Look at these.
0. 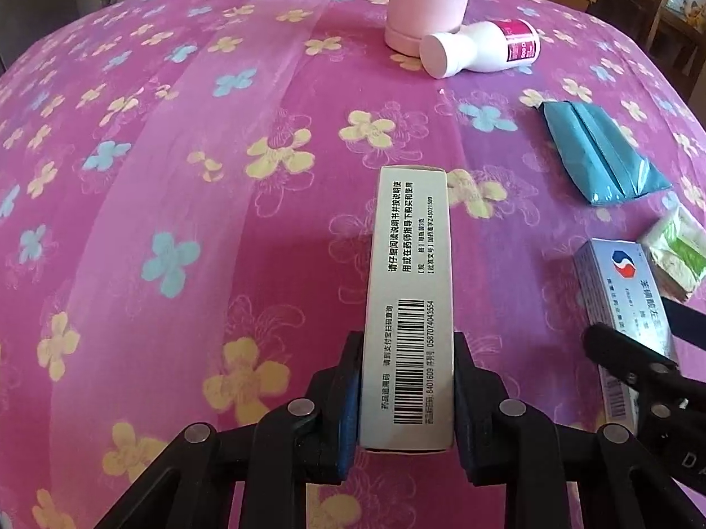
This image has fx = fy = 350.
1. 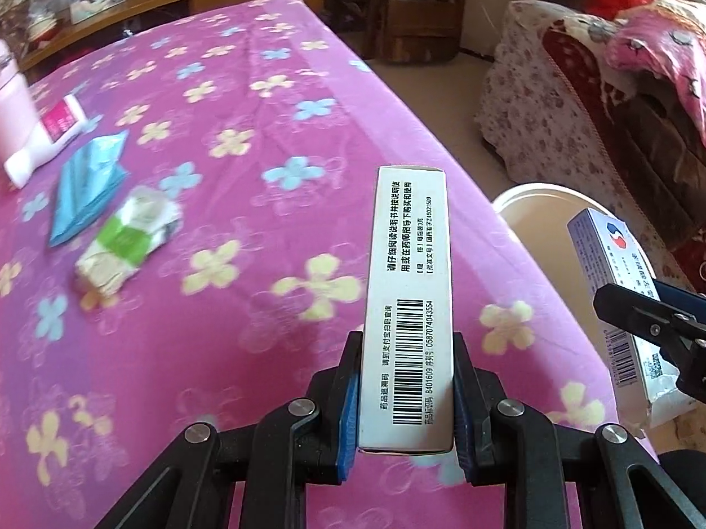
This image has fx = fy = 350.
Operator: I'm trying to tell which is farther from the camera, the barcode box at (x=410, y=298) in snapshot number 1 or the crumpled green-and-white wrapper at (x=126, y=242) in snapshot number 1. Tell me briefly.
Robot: I'd go with the crumpled green-and-white wrapper.
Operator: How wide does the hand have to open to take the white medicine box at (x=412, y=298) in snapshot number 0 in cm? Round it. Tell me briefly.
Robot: 3 cm or so.
